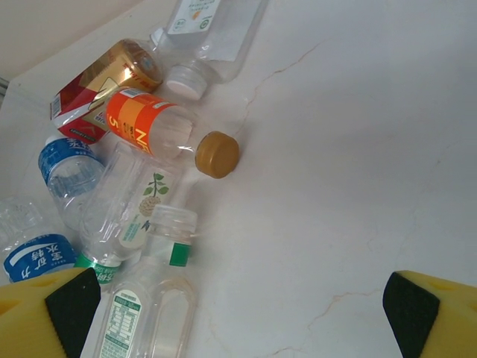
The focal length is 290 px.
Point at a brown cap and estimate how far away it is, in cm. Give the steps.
Location: (218, 156)
Edges: (207, 174), (227, 136)
Apparent span = √((227 - 207)² + (174 - 136)²) = 43 px
True span ≈ 3.8 cm
Distance = focal length · true span / apparent span = 290 · 3.8 / 43 = 25.6 cm
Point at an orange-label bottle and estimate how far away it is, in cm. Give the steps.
Location: (133, 108)
Edges: (124, 139), (147, 93)
Apparent span = √((147 - 124)² + (139 - 93)²) = 51 px
True span ≈ 5.2 cm
Distance = focal length · true span / apparent span = 290 · 5.2 / 51 = 29.6 cm
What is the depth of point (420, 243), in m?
0.189
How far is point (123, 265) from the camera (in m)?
0.313
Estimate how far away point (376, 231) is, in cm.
20.4
